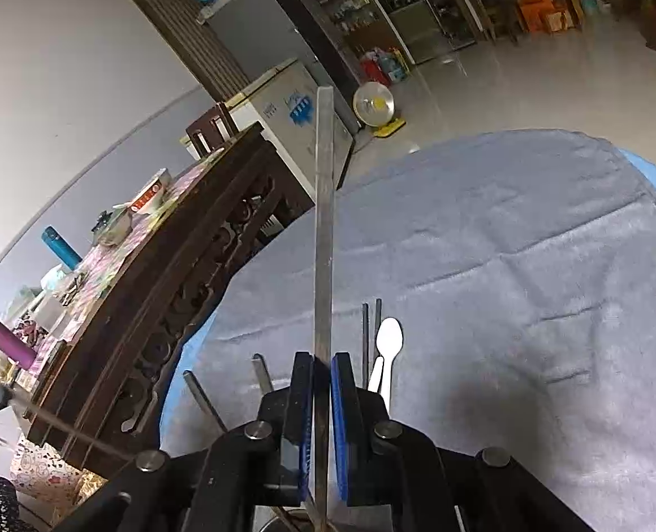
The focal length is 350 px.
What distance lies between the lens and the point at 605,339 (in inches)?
9.77

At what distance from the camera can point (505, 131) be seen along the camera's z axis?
0.592m

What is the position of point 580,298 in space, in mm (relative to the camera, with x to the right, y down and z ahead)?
(266, 33, 294)

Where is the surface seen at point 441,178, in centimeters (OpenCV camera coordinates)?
(20.7, -16.0, 59.5)

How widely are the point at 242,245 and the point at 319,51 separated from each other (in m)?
2.576

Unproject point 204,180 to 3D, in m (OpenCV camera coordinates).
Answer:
(-0.295, -0.206, 0.780)

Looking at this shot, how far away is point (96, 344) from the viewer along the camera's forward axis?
491mm

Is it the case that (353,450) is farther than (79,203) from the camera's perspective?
No

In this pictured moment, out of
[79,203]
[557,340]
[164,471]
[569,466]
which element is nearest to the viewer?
[164,471]

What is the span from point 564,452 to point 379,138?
2.757m

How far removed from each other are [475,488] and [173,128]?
7.838ft

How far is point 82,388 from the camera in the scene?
44.6 cm

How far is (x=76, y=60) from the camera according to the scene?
138.0 cm

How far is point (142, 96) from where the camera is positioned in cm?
181.0

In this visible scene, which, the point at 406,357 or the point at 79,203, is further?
the point at 79,203

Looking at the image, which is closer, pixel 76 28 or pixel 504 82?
pixel 76 28

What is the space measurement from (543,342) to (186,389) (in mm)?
548

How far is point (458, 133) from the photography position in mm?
2073

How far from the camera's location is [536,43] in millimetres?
2567

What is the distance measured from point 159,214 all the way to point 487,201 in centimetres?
70.7

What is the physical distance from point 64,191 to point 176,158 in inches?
31.77

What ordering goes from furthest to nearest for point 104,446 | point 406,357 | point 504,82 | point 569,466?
point 504,82 → point 104,446 → point 406,357 → point 569,466

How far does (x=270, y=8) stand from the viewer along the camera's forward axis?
2.272 m
